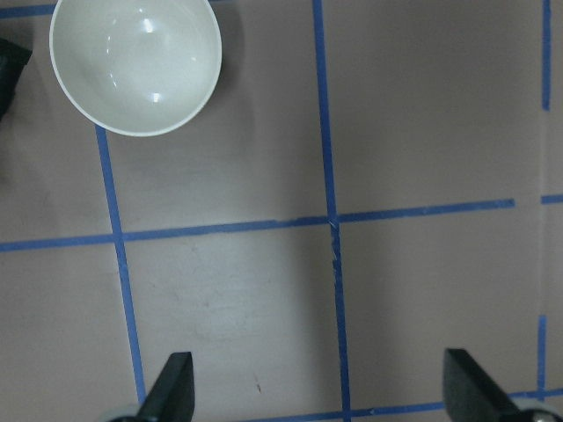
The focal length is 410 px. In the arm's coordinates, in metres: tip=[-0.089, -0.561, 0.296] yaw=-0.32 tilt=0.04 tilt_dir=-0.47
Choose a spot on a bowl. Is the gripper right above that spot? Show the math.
Bowl: at (135, 61)
Going straight down, the gripper lands at: (286, 232)
Error right in the picture ≈ -0.154 m
Error up in the picture ≈ 0.185 m
Picture right, in the arm's axes = (cos(yaw), sin(yaw)) = (cos(-0.32), sin(-0.32)) = (0.949, -0.315)
Picture up, in the arm's axes = (-sin(yaw), cos(yaw)) = (0.315, 0.949)
Move = error right × picture right + error up × picture up = -0.154 × (0.949, -0.315) + 0.185 × (0.315, 0.949) = (-0.088, 0.224) m
New position = tip + move = (-0.089, -0.561) + (-0.088, 0.224) = (-0.177, -0.337) m
Length of the move = √((-0.088)² + 0.224²) = 0.241 m
Lined up (within 0.02 m)? 0.241 ≥ 0.02, so no
